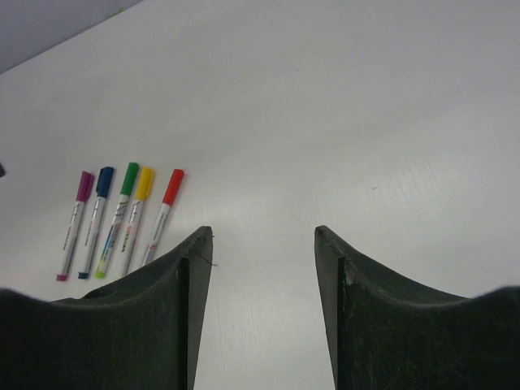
left or right from the fingertips to the red cap at column 175, row 179 ... Left
the pen at column 87, row 179 fingertip range ... 35.4 centimeters
the red cap at column 175, row 179 forward separation from the gripper tips along the approach axis ... 16.1 centimeters
the yellow cap at column 147, row 172 horizontal offset from tool tip ... 13.9 centimeters left
